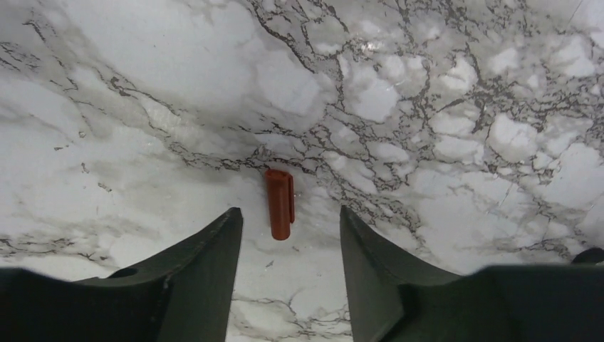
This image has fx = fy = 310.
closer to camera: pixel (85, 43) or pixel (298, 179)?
pixel (85, 43)
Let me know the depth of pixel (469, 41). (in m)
0.147
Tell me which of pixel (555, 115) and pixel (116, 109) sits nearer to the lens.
pixel (116, 109)
